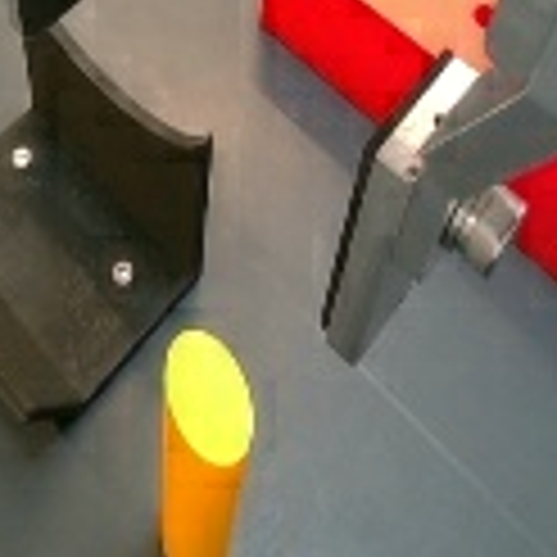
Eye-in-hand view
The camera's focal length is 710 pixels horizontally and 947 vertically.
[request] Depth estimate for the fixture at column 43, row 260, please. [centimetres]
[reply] 32.6
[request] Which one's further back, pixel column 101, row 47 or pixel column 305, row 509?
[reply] pixel column 101, row 47
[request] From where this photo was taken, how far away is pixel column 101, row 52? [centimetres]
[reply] 39.9
